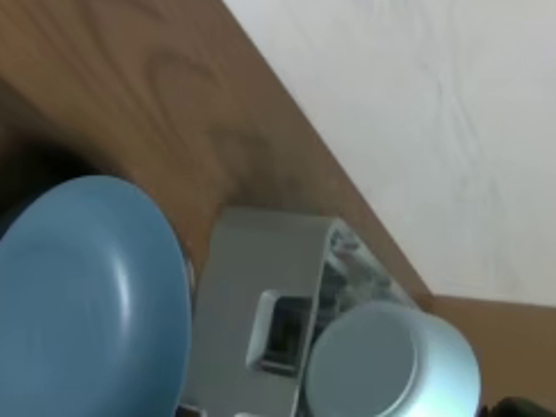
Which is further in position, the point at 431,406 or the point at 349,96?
the point at 349,96

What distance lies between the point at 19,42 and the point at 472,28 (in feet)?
1.188

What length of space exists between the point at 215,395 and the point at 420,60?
13.04 inches

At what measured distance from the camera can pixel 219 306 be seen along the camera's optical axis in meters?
0.594

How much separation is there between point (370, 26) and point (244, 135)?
14.1cm

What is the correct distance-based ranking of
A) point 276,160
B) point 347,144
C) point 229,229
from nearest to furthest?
point 229,229
point 276,160
point 347,144

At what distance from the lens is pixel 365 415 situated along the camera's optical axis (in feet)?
1.684

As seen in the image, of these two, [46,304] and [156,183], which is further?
[156,183]

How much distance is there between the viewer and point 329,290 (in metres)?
0.664

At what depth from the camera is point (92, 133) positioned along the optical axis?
0.486 meters

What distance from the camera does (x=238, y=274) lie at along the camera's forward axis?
1.970 ft

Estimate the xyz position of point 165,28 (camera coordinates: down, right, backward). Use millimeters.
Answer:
(-138, -86, -557)

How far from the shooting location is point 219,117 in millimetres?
637

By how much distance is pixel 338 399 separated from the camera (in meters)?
0.527

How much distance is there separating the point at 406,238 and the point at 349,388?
53.3cm

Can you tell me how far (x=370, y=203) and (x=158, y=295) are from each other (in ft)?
1.649

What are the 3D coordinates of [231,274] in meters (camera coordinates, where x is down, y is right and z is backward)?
(0.053, -0.039, -0.603)

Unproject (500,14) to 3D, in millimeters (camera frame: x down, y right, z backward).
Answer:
(-147, 163, -596)

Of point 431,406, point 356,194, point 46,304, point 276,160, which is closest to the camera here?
point 46,304

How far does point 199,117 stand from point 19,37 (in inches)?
8.16

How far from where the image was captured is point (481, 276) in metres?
1.119

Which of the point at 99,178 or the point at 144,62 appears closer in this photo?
the point at 99,178

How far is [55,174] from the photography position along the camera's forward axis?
17.51 inches
